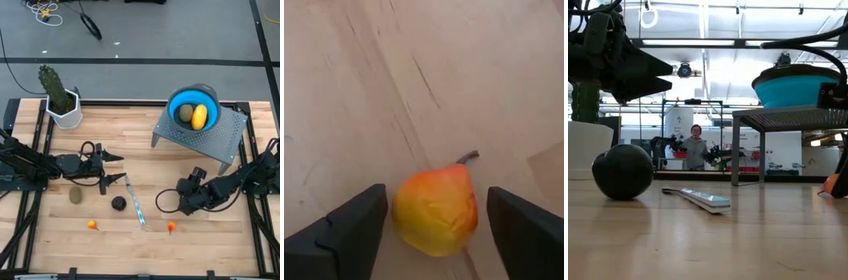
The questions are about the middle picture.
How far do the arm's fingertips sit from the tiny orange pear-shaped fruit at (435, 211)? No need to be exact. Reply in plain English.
From the end effector fingertips to the tiny orange pear-shaped fruit at (435, 211) it is 2 centimeters.

